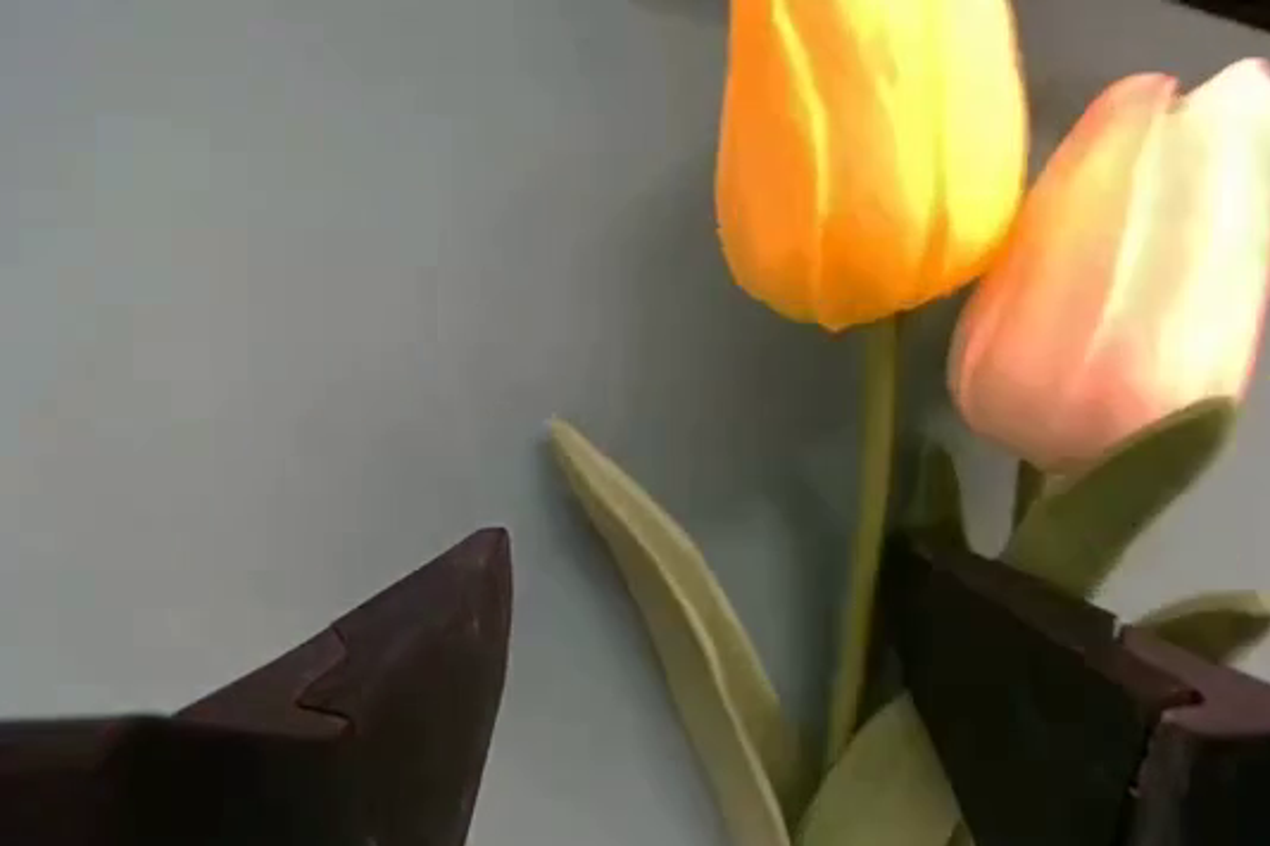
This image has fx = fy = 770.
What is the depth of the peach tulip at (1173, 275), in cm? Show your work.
Real size ≈ 3.3 cm
Opposite edges: (1030, 195), (1265, 327)
Apparent size = √((1265 − 1030)² + (327 − 195)²) = 270 px
Distance = focal length × real size ÷ apparent size = 770 × 3.3 ÷ 270 = 9.4 cm
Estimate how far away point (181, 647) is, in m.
0.13
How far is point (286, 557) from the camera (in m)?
0.13
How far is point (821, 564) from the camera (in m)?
0.13
